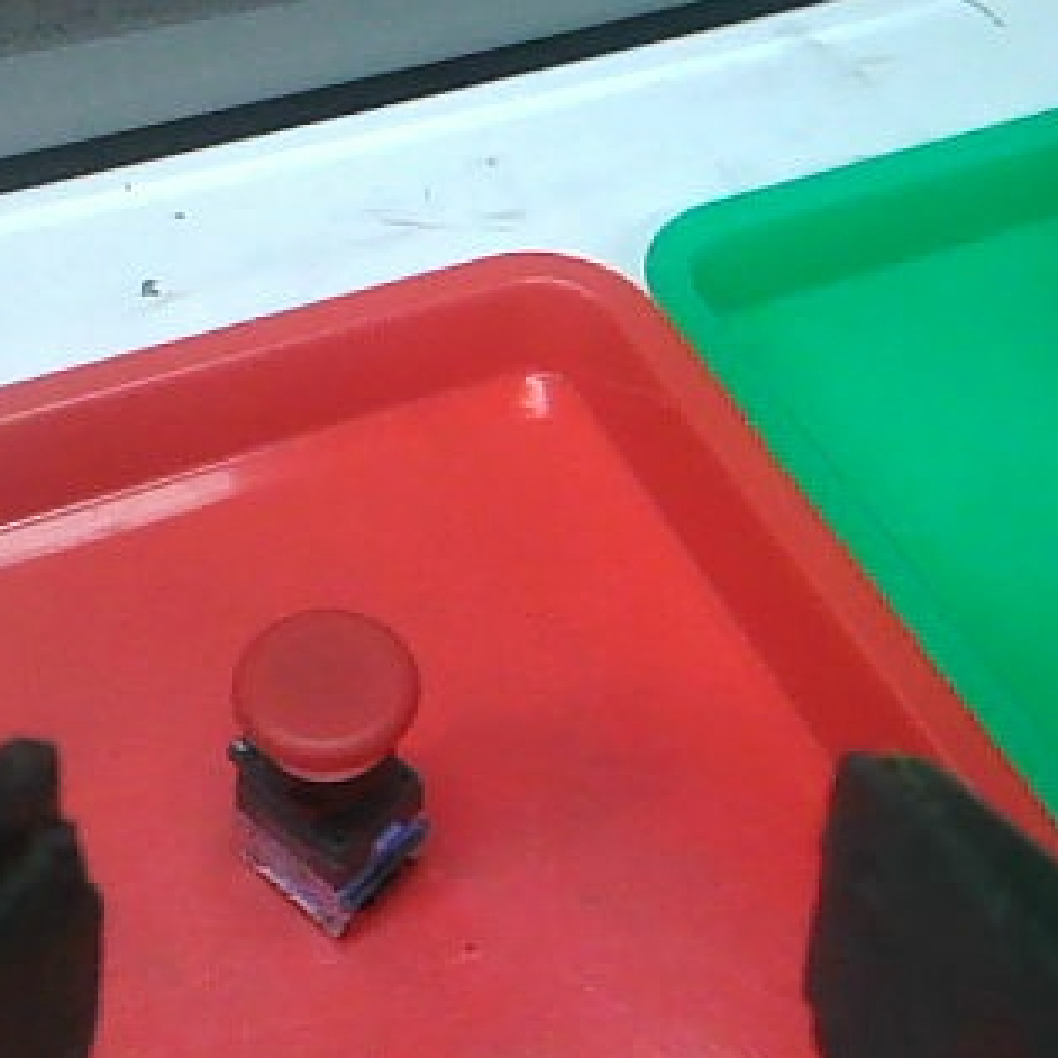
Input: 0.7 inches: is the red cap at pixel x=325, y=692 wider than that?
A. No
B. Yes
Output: B.
